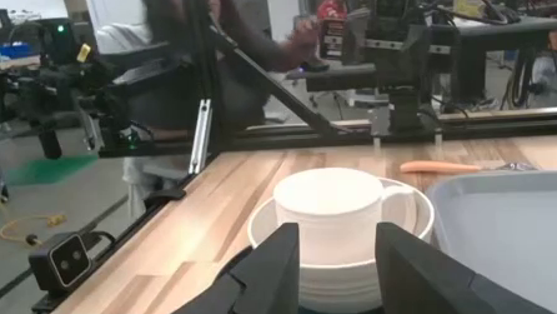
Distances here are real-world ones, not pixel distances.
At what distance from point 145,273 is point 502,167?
498mm

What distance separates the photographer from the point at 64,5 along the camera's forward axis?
480.4 cm

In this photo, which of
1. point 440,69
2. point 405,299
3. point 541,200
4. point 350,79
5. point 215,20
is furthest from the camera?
point 350,79

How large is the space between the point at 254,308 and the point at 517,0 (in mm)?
1646

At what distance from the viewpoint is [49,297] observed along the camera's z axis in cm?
41.7

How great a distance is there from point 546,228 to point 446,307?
17.00 inches

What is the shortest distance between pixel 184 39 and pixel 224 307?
82.0 cm

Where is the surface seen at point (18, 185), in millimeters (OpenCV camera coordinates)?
(-2274, 254, 3650)

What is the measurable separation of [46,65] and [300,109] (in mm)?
483

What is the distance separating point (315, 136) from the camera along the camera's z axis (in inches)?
30.24

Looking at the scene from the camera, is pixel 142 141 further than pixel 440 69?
Yes

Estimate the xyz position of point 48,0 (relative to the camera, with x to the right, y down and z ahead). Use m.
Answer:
(-2.561, -1.737, 4.689)

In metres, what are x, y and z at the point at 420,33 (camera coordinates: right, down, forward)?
(0.186, -0.162, 0.528)

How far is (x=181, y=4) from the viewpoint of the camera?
0.754m

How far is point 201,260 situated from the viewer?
1.476 feet

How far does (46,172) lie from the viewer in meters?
3.893

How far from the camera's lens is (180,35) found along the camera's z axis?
0.837 metres

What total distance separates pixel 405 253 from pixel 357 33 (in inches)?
20.13

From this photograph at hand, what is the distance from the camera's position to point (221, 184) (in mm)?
656

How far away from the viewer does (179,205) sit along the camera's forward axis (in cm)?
59.9

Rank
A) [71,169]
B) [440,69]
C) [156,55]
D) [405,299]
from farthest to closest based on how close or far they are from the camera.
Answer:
[71,169]
[156,55]
[440,69]
[405,299]

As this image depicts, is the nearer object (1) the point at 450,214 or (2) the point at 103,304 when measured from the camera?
(2) the point at 103,304

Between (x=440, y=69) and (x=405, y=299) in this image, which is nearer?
(x=405, y=299)
